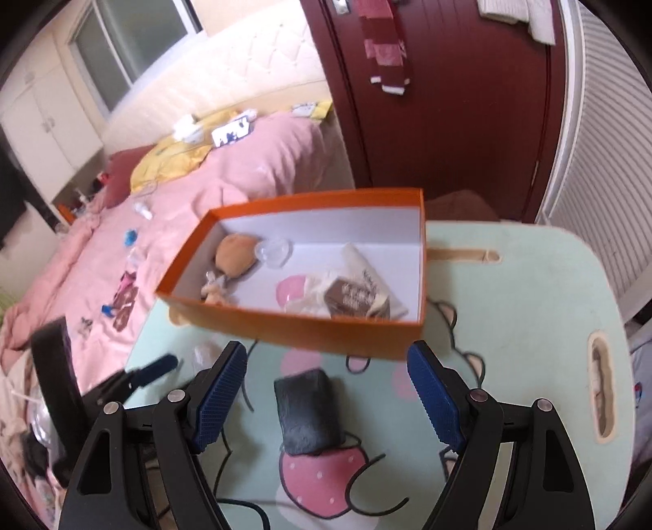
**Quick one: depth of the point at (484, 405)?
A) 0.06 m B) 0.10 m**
A)

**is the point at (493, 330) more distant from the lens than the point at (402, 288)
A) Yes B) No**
B)

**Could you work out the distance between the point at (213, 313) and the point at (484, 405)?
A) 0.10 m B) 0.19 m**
B)

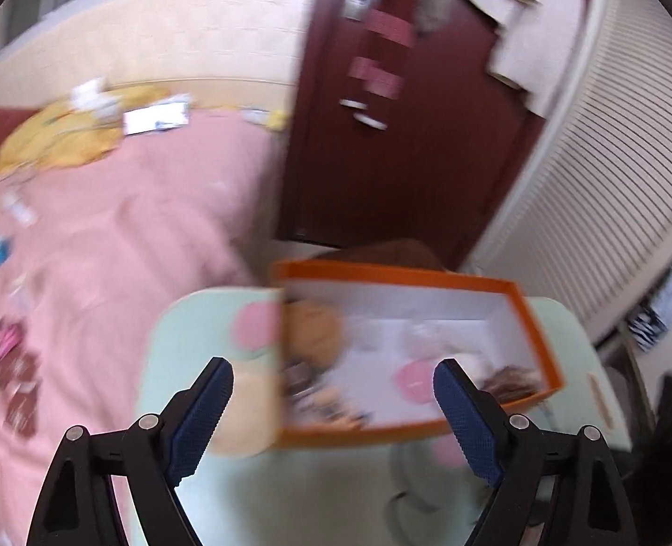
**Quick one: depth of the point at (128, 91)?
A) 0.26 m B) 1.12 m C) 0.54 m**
C)

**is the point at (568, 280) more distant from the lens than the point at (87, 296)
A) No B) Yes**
B)

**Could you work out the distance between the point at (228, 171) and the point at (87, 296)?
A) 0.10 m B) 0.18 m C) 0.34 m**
C)

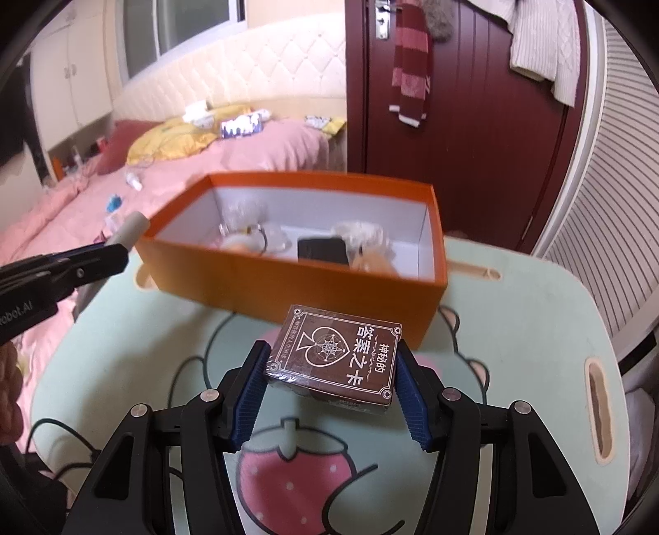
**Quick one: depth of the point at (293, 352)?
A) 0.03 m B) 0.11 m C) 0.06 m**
B)

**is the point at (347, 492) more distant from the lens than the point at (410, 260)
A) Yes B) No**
B)

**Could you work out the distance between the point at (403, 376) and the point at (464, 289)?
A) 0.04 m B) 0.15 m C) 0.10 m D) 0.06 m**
B)

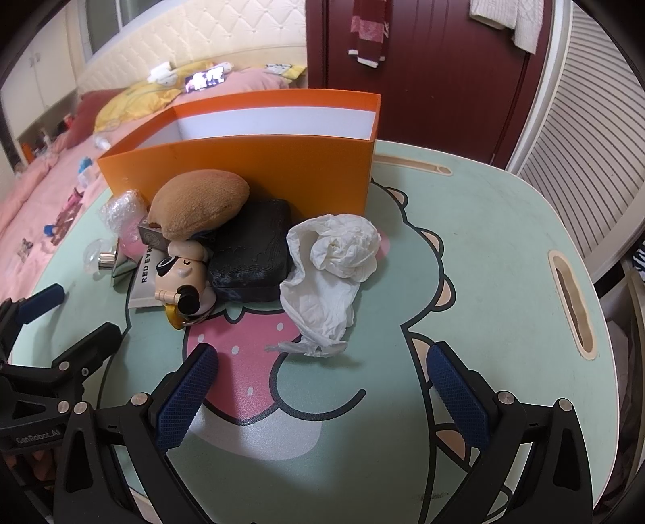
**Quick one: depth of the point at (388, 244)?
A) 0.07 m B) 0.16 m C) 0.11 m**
B)

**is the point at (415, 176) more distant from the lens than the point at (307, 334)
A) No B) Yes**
B)

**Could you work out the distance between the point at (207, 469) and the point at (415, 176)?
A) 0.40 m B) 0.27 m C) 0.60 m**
B)

